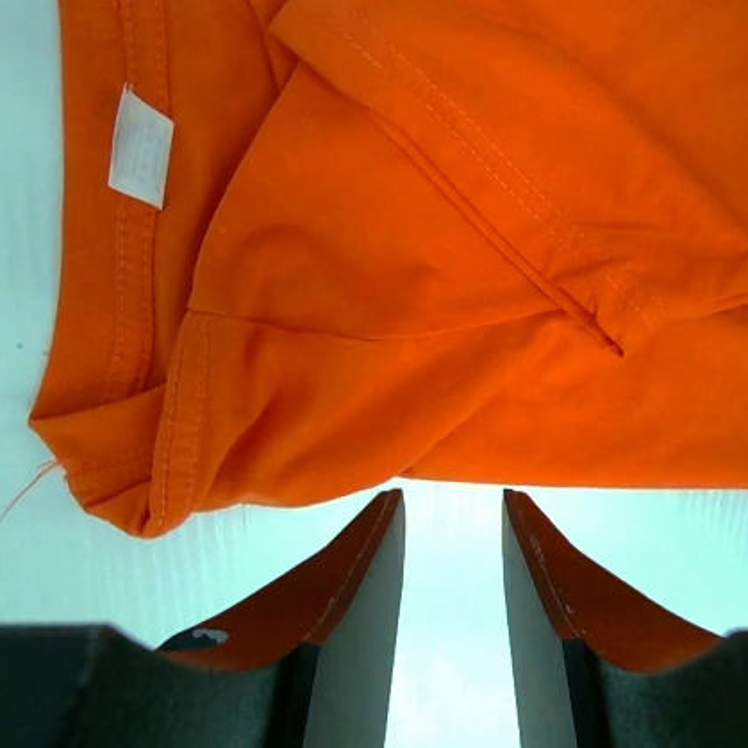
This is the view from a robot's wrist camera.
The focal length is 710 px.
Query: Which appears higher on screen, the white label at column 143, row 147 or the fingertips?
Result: The white label at column 143, row 147
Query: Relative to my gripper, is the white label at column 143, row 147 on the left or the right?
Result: Left
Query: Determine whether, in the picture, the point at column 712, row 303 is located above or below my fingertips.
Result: Above
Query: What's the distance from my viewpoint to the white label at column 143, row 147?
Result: Around 199 mm
